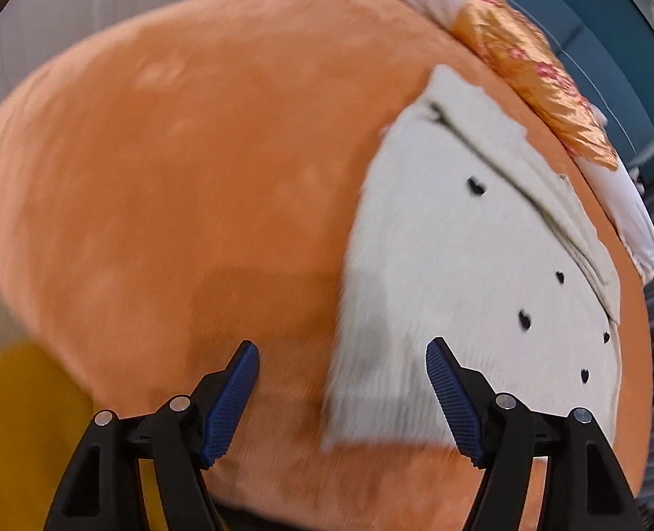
the spot at (192, 311) → the can located at (208, 221) length (m) = no can in view
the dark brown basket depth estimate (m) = not in the image
shiny gold cloth (x, y) = (533, 74)
depth reading for the orange bedspread located at (178, 167) (m) = 0.137
